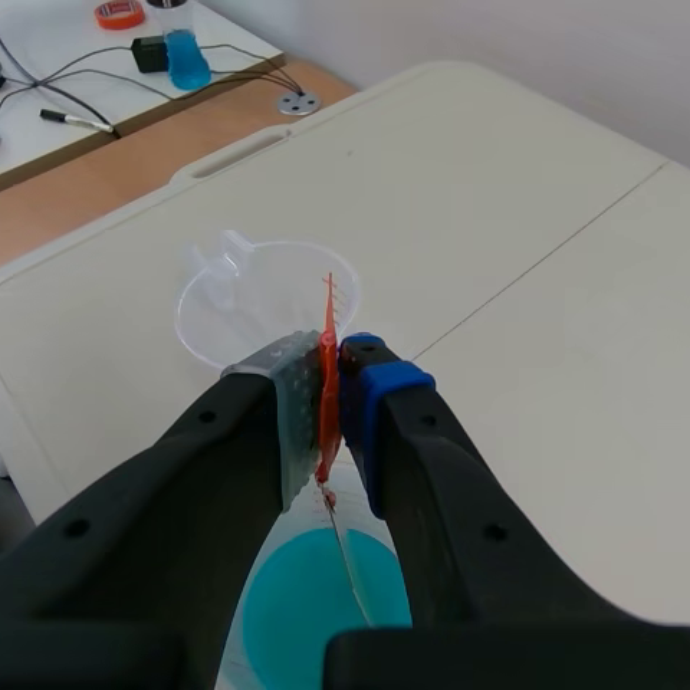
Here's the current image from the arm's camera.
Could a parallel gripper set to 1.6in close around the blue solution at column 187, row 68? No.
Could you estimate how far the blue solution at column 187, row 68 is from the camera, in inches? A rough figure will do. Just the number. 38
